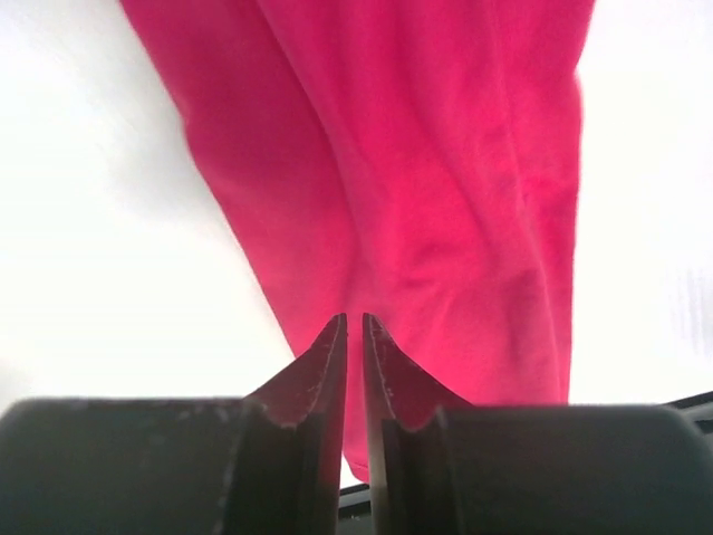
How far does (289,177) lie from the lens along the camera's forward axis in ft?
0.587

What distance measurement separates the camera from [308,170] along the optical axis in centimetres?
17.8

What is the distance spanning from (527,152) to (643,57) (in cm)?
5.3

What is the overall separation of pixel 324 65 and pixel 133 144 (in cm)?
9.0

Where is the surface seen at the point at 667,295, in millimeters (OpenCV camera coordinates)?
(162, 14, 224)

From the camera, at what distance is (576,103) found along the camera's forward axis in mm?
169

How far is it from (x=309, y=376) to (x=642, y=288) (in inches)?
8.05

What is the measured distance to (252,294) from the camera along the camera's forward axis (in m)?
0.223

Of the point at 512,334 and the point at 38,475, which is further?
the point at 512,334

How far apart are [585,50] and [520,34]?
0.032m

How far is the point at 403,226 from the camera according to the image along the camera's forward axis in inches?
7.41

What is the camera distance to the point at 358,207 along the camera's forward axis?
0.591ft

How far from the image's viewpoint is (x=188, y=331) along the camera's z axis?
236 mm

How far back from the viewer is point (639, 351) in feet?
0.804

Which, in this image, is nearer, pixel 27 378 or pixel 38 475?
pixel 38 475

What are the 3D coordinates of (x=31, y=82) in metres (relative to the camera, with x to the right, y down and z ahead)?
(-0.127, -0.072, 0.169)

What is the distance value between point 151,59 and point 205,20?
28 mm

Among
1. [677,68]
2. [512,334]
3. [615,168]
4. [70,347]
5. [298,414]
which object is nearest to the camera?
[298,414]

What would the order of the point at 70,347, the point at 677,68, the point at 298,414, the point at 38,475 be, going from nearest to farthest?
the point at 38,475
the point at 298,414
the point at 677,68
the point at 70,347

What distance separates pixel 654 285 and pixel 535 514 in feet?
0.780

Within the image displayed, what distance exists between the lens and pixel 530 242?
0.186 metres

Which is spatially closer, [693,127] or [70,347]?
[693,127]

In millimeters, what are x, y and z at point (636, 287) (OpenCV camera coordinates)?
(144, 10, 221)
